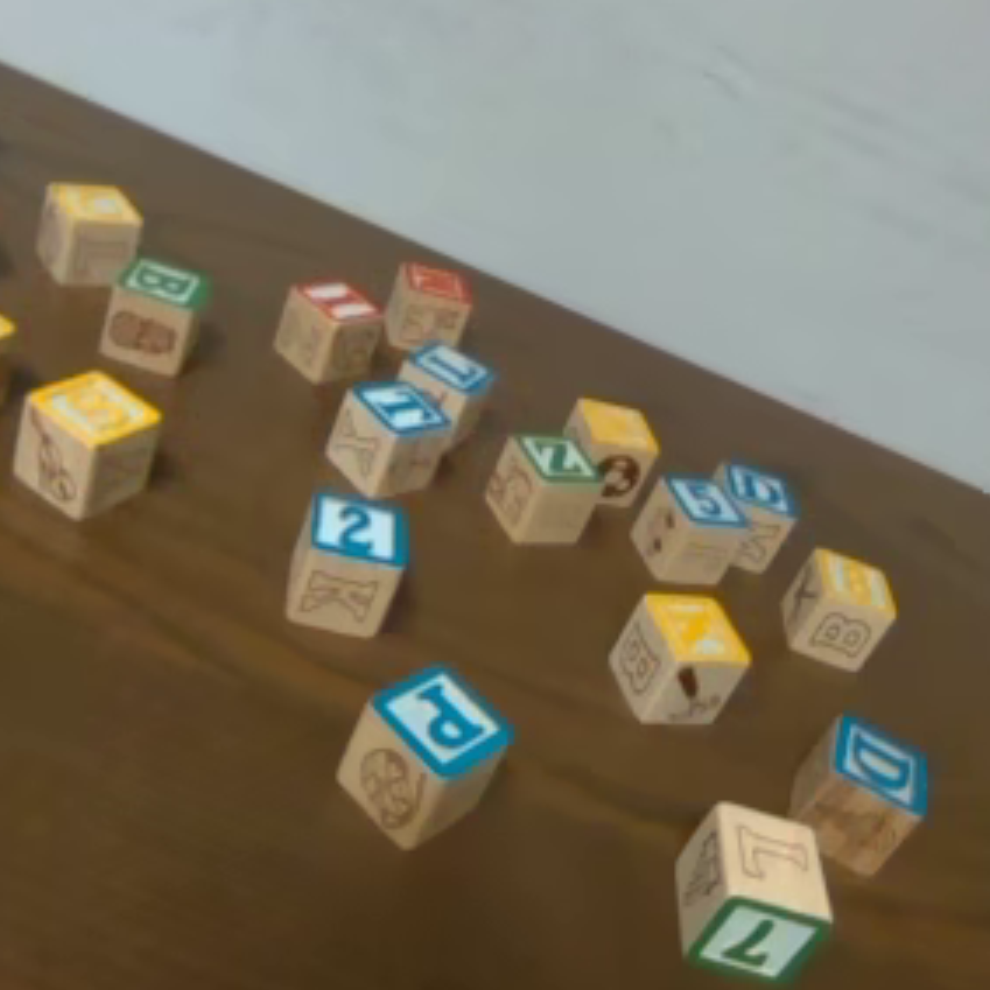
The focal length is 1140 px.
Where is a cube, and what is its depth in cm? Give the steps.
Pixel: (432, 736)
Endpoints: (367, 809), (478, 698)
Apparent span = √((478 − 367)² + (809 − 698)²) = 157 px
Real span ≈ 4.1 cm
Depth = focal length × real span ÷ apparent span = 1140 × 4.1 ÷ 157 = 29.8 cm
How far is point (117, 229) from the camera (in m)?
0.452
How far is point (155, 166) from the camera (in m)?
0.583
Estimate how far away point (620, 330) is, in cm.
62.9
